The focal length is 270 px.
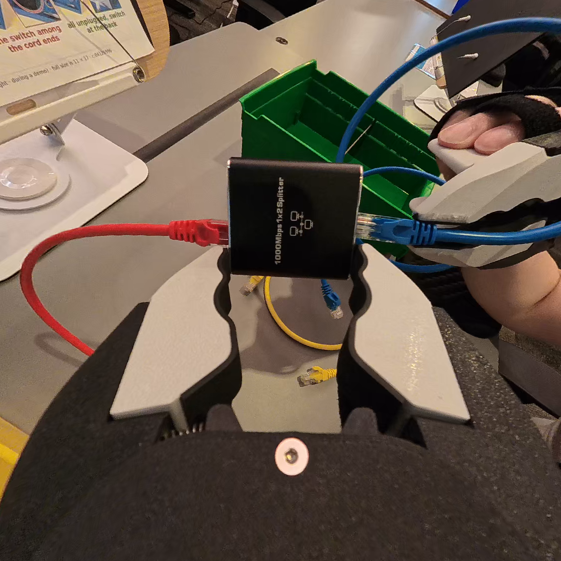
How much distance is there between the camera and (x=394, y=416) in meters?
0.06

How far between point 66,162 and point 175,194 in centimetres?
12.9

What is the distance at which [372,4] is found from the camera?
106.0 centimetres

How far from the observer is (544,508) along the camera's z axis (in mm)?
47

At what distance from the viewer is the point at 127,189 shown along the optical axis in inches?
13.82

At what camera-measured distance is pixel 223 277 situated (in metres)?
0.10

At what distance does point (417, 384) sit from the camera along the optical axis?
0.07 metres

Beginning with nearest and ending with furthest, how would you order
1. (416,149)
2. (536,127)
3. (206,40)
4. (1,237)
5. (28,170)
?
(536,127), (1,237), (28,170), (416,149), (206,40)

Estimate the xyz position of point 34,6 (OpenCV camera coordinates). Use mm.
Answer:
(-171, -192, 189)

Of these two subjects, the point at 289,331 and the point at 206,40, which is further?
the point at 206,40

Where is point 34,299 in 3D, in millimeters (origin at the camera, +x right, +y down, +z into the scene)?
(-163, 11, 192)

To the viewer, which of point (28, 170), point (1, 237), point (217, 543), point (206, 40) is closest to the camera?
point (217, 543)

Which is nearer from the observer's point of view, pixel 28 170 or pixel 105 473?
pixel 105 473

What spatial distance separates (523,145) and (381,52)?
41.75 inches

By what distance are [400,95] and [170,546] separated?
99.0cm

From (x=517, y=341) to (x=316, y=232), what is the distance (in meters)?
1.77

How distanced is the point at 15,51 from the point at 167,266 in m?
0.20

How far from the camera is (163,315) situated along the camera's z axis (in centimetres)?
8.7

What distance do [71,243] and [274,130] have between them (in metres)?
0.27

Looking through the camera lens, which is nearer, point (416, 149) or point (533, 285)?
point (533, 285)

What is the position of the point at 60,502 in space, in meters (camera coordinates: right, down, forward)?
(-0.037, 0.037, 0.051)

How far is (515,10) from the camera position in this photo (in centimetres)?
54.3

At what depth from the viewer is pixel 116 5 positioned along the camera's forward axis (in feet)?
0.74
